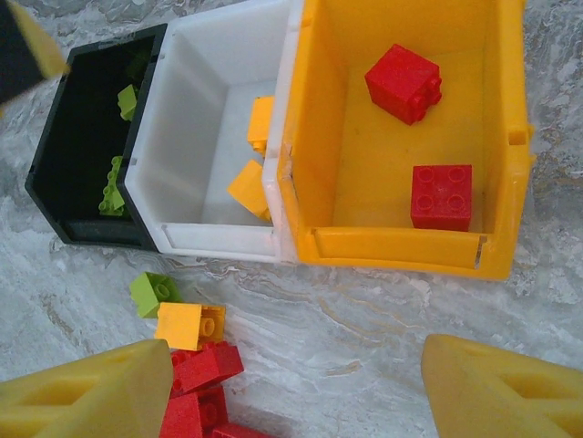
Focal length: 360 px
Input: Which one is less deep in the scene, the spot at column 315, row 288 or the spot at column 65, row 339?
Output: spot at column 315, row 288
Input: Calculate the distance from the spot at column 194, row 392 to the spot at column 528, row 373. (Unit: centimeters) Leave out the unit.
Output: 21.8
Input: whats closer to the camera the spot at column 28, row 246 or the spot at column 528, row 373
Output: spot at column 528, row 373
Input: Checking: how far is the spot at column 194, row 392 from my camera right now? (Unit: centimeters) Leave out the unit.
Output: 23.7
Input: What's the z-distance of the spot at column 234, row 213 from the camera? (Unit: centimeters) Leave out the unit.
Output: 30.0
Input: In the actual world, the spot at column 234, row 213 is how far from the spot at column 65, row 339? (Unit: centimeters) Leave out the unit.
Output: 21.4
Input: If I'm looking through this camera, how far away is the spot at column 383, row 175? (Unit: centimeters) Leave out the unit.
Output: 25.5
